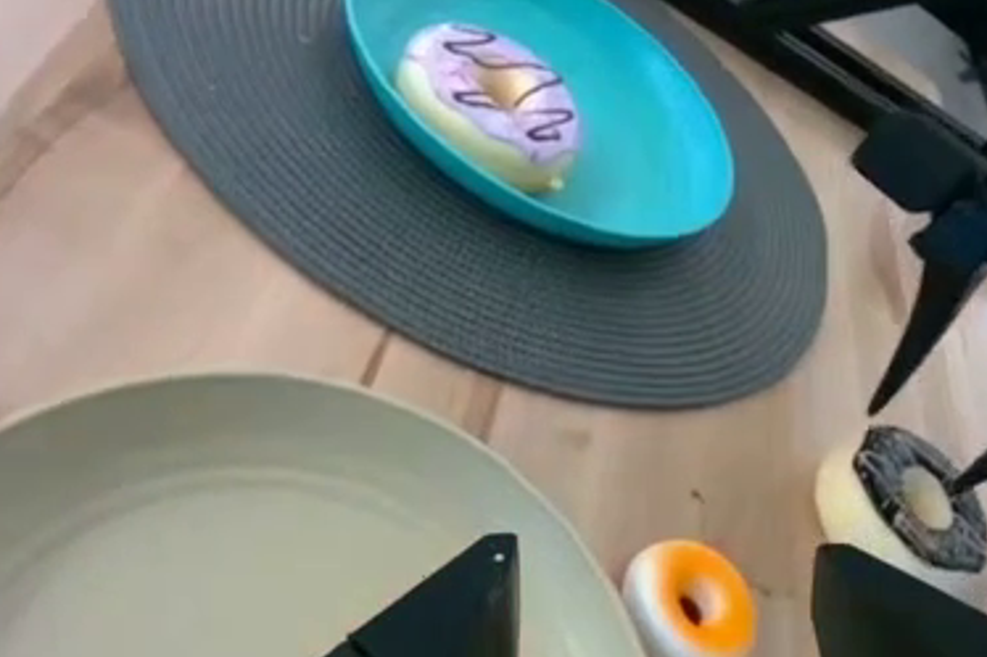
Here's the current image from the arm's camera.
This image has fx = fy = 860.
Q1. Need the left-right offset of the beige plate at column 67, row 579 wrt the fingertips.
[A] right 5 inches [B] left 5 inches
A1. B

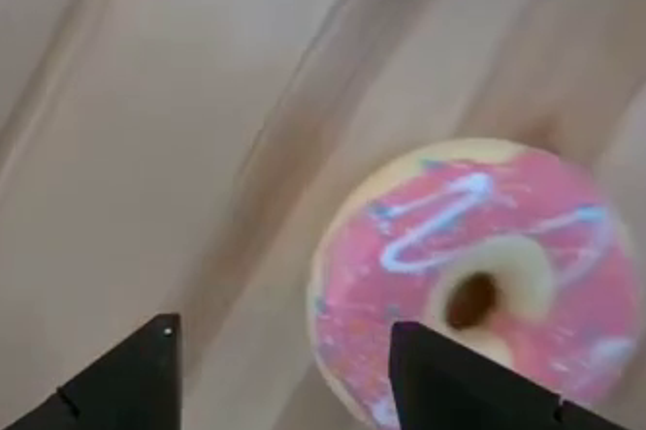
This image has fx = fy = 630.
Q2. Need the left-right offset of the pink donut at column 480, row 277 wrt the fingertips.
[A] left 2 inches [B] right 2 inches
A2. B

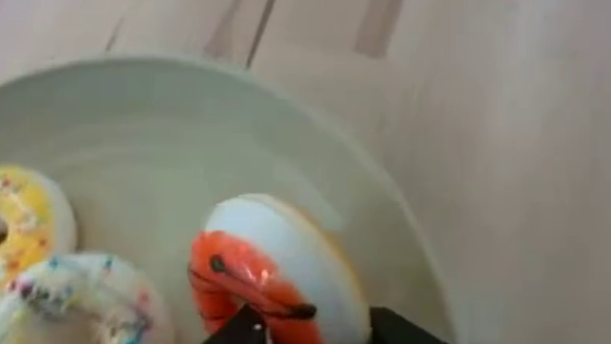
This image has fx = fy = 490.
Q3. Need the left-right offset of the beige plate at column 154, row 114 wrt the fingertips.
[A] right 2 inches [B] left 2 inches
A3. B

